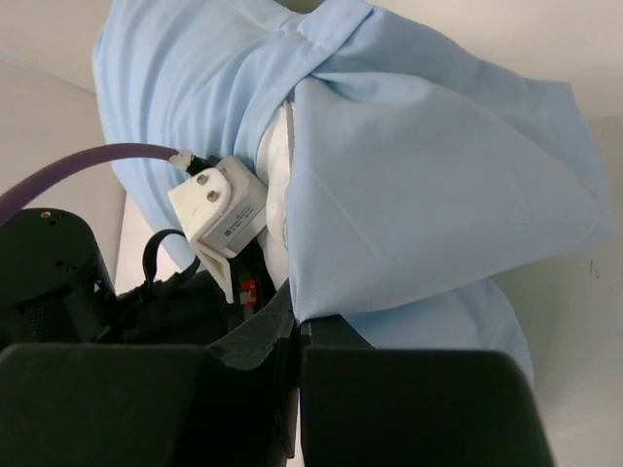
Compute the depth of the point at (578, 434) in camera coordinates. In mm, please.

272

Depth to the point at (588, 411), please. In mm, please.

270

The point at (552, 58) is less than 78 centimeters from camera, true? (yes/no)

yes

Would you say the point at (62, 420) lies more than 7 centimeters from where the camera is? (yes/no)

no

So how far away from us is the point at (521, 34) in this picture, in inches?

13.4

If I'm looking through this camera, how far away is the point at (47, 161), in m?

0.764

